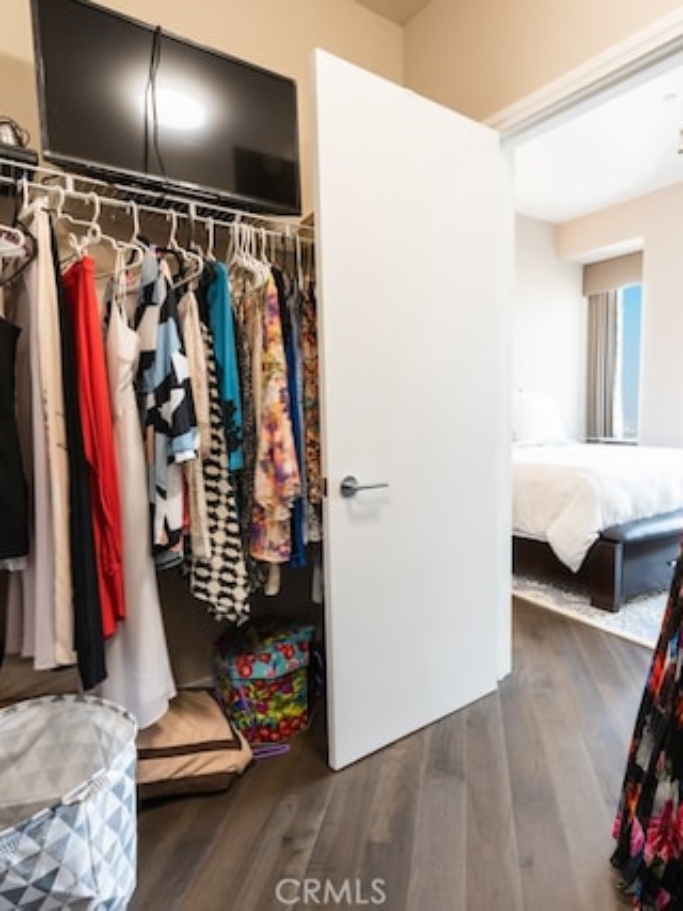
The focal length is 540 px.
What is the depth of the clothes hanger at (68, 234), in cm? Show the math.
Endpoints: (61, 186), (68, 262)
Actual span ≈ 20.3 cm
Apparent span = √((68 - 61)² + (262 - 186)²) = 76 px
Depth = focal length × actual span / apparent span = 540 × 20.3 / 76 = 144.2 cm
